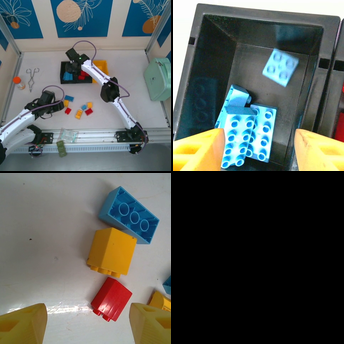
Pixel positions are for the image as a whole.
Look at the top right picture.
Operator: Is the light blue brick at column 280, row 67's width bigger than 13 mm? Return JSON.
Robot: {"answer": true}
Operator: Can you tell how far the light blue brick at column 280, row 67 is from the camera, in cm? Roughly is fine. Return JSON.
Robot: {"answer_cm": 16}
